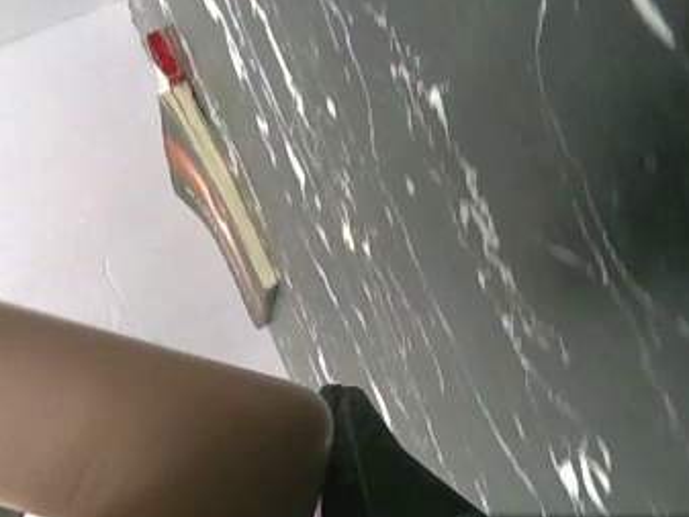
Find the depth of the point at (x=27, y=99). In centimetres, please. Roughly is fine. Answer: 72 cm
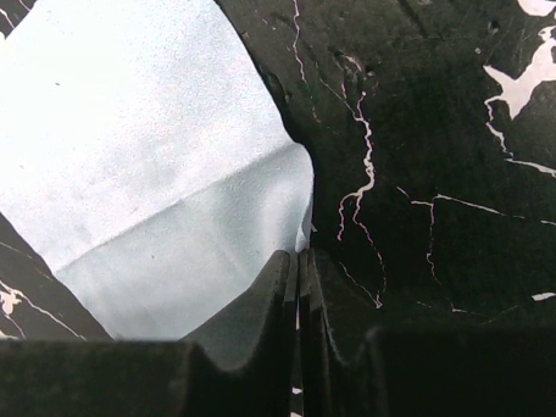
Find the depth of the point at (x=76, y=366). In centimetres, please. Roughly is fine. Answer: 4 cm
